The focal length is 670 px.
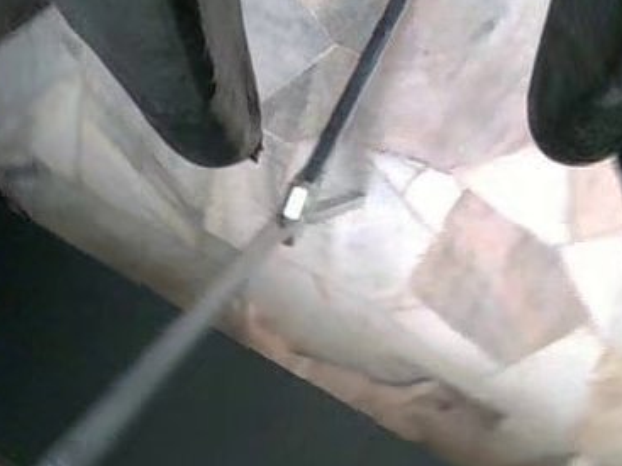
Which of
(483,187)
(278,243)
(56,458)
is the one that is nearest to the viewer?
(56,458)

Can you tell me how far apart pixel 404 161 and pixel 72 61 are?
22.82 inches

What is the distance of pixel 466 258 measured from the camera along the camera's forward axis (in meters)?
1.030

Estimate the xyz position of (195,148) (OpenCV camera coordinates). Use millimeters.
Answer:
(-16, -12, 94)

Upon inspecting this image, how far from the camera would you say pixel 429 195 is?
993mm

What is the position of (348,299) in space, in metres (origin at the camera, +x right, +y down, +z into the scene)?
(0.066, 0.113, 1.189)

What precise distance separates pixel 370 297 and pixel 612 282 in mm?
396

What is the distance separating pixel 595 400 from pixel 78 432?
88.3 centimetres

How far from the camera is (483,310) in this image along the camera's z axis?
107.4 centimetres

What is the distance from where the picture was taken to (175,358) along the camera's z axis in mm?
548

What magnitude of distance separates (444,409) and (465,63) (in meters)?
0.659

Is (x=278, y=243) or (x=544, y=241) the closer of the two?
(x=278, y=243)

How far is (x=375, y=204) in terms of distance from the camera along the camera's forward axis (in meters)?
1.043

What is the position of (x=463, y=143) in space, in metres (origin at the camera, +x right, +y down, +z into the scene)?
(0.210, -0.124, 0.920)

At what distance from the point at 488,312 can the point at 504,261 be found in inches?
4.25

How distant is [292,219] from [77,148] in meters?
0.684

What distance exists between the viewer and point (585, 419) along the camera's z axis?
3.665 feet

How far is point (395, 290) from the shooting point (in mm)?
1131

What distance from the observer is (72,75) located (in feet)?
3.789

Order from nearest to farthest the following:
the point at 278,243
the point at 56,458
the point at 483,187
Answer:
1. the point at 56,458
2. the point at 278,243
3. the point at 483,187

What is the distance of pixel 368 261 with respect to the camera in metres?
1.117
